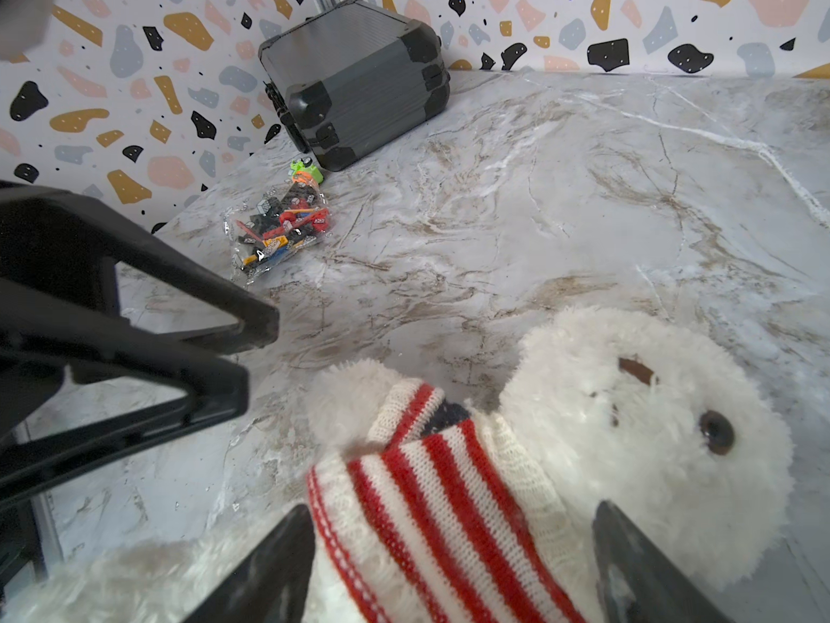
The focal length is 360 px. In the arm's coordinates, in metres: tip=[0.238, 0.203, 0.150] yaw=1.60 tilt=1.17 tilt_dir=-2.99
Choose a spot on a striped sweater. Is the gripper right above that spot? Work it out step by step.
Striped sweater: at (446, 535)
Spot straight below the gripper: (484, 551)
Gap right in the image ≈ -0.012 m
Gap up in the image ≈ 0.005 m
Image right, in the arm's axes = (cos(yaw), sin(yaw)) = (cos(1.60), sin(1.60)) = (-0.029, 1.000)
Image up, in the arm's axes = (-sin(yaw), cos(yaw)) = (-1.000, -0.029)
Move = gap right · image right + gap up · image up = -0.012 · (-0.029, 1.000) + 0.005 · (-1.000, -0.029) = (-0.005, -0.012) m
New position = tip + move = (0.238, 0.203) + (-0.005, -0.012) = (0.233, 0.191) m
Length of the move = √((-0.005)² + (-0.012)²) = 0.013 m
Lined up (within 0.02 m)? 0.013 < 0.02, so yes
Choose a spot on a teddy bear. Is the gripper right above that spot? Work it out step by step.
Teddy bear: at (456, 497)
Spot straight below the gripper: (484, 551)
Gap right in the image ≈ -0.008 m
Gap up in the image ≈ 0.017 m
Image right, in the arm's axes = (cos(yaw), sin(yaw)) = (cos(1.60), sin(1.60)) = (-0.029, 1.000)
Image up, in the arm's axes = (-sin(yaw), cos(yaw)) = (-1.000, -0.029)
Move = gap right · image right + gap up · image up = -0.008 · (-0.029, 1.000) + 0.017 · (-1.000, -0.029) = (-0.017, -0.008) m
New position = tip + move = (0.238, 0.203) + (-0.017, -0.008) = (0.221, 0.195) m
Length of the move = √((-0.017)² + (-0.008)²) = 0.019 m
Lined up (within 0.02 m)? 0.019 < 0.02, so yes
